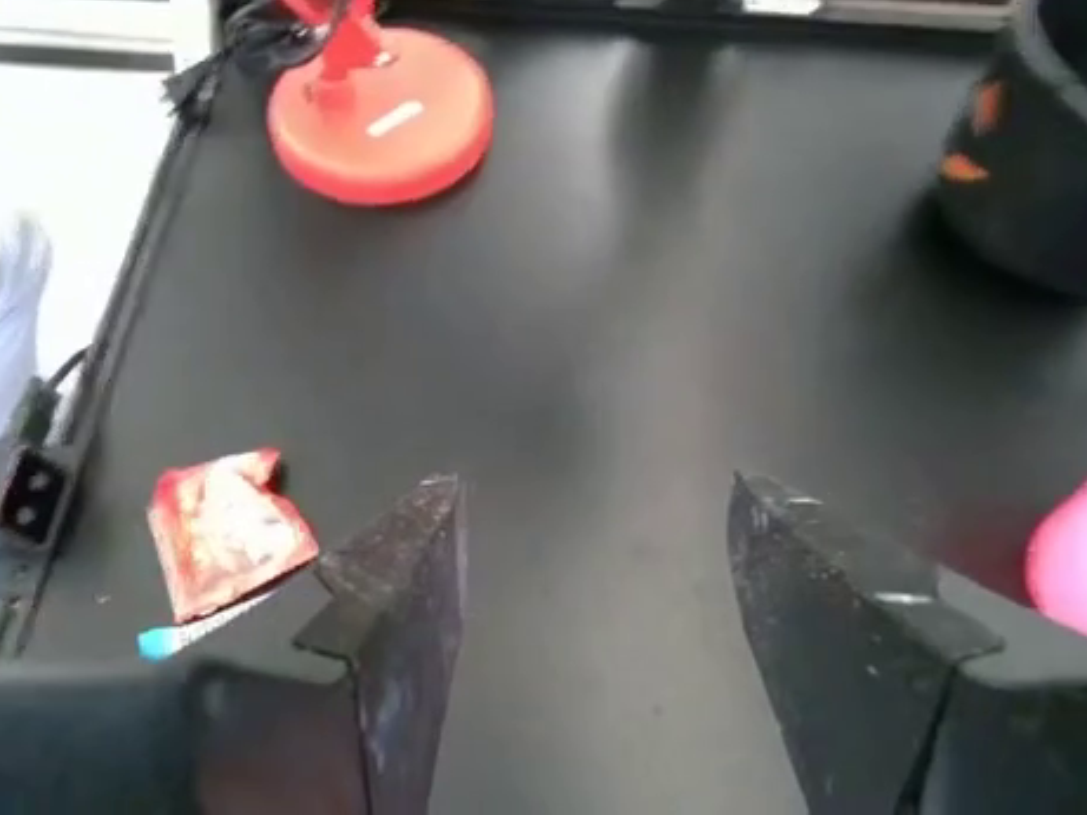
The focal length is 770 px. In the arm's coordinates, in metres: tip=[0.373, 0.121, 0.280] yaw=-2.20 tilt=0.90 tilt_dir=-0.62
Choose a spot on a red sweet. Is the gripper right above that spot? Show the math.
Red sweet: at (232, 533)
Spot straight below the gripper: (549, 745)
Gap right in the picture ≈ -0.156 m
Gap up in the picture ≈ 0.093 m
Picture right, in the arm's axes = (cos(yaw), sin(yaw)) = (cos(-2.20), sin(-2.20)) = (-0.589, -0.808)
Picture up, in the arm's axes = (-sin(yaw), cos(yaw)) = (0.808, -0.589)
Move = gap right × picture right + gap up × picture up = -0.156 × (-0.589, -0.808) + 0.093 × (0.808, -0.589) = (0.167, 0.071) m
Goal = tip + move = (0.373, 0.121) + (0.167, 0.071) = (0.540, 0.192) m
Distance to move = √(0.167² + 0.071²) = 0.181 m
Lined up (within 0.02 m)? 0.181 ≥ 0.02, so no
